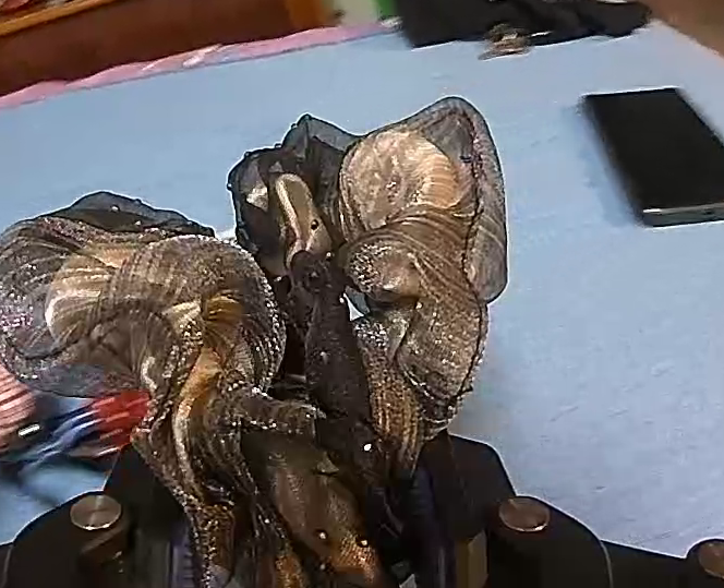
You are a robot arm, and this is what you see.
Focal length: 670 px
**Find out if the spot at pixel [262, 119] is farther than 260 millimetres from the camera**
yep

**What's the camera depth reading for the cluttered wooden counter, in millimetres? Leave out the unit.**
not in this picture

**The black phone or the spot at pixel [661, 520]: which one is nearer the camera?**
spot at pixel [661, 520]

